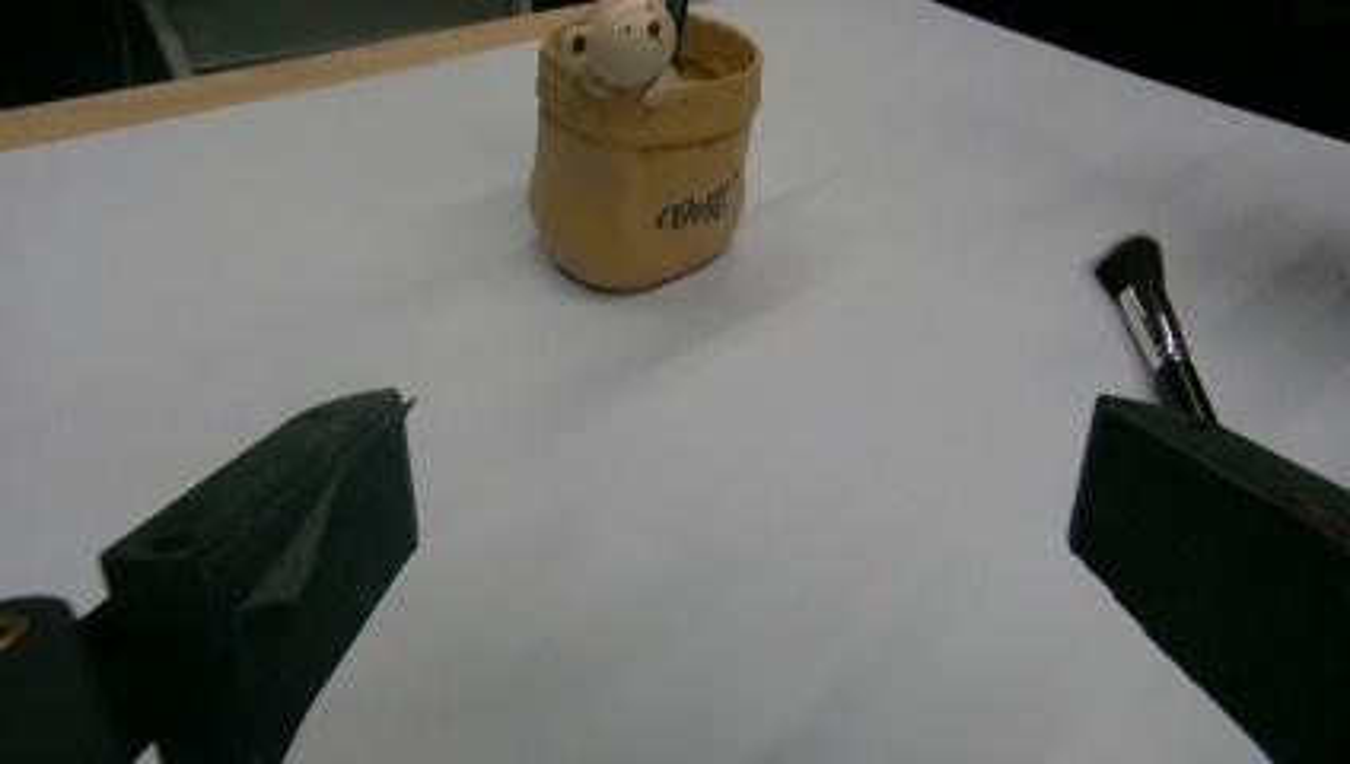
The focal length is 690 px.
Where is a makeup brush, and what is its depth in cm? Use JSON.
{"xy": [1131, 262], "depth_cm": 28.0}
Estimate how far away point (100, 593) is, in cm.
16.8
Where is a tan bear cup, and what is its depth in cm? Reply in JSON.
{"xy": [644, 144], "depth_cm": 22.3}
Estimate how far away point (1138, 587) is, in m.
0.081
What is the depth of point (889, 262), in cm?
29.3
